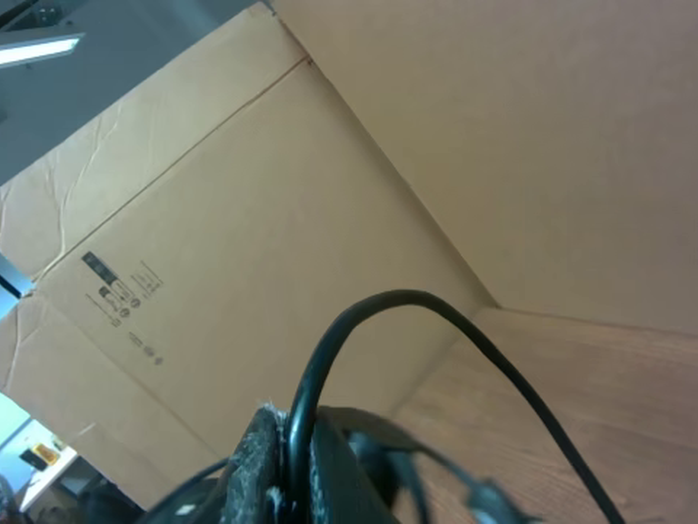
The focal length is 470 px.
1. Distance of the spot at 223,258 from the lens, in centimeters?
79.3 centimeters or so.
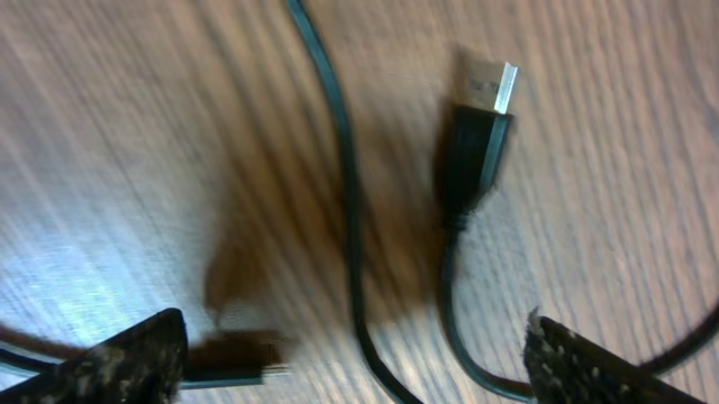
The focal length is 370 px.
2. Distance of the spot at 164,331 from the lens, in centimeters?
8.5 centimeters or so.
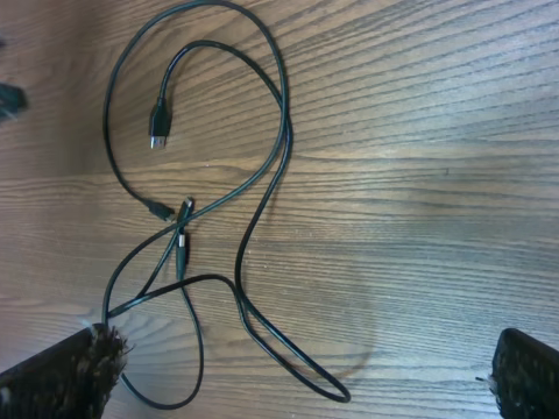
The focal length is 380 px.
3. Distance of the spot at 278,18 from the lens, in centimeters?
29.3 centimeters or so.
